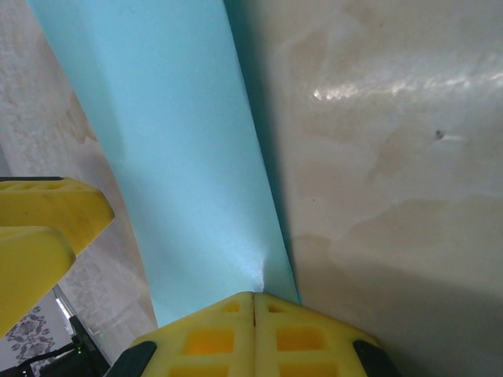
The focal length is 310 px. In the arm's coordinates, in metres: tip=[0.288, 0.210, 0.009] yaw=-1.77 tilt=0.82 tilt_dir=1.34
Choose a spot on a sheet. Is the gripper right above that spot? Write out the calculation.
Sheet: at (174, 158)
Going straight down, the gripper lands at: (257, 306)
Gap right in the image ≈ -0.037 m
Gap up in the image ≈ 0.040 m
Image right, in the arm's axes = (cos(yaw), sin(yaw)) = (cos(-1.77), sin(-1.77)) = (-0.198, -0.980)
Image up, in the arm's axes = (-sin(yaw), cos(yaw)) = (0.980, -0.198)
Move = gap right × image right + gap up × image up = -0.037 × (-0.198, -0.980) + 0.040 × (0.980, -0.198) = (0.047, 0.028) m
New position = tip + move = (0.288, 0.210) + (0.047, 0.028) = (0.335, 0.238) m
Length of the move = √(0.047² + 0.028²) = 0.055 m
Lined up (within 0.02 m)? 0.055 ≥ 0.02, so no
